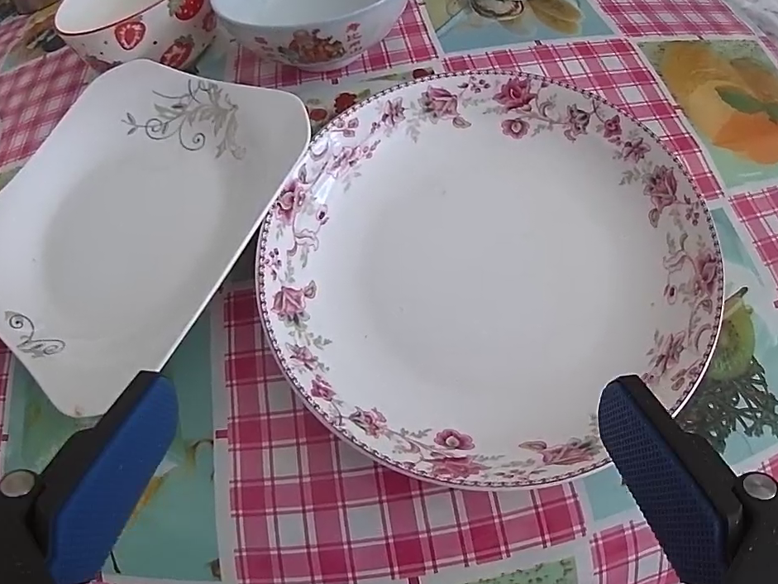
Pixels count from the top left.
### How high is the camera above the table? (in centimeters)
approx. 18.5 cm

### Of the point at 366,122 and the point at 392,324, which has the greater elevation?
the point at 366,122

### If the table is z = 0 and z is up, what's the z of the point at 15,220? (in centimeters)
approx. 1.5 cm

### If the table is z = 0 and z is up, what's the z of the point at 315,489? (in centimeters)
approx. 0.0 cm

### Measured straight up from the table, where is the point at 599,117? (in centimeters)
approx. 2.3 cm

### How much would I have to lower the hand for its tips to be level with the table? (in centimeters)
approx. 5.7 cm

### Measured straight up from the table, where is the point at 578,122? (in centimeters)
approx. 1.7 cm

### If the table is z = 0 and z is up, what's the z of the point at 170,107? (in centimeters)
approx. 1.6 cm

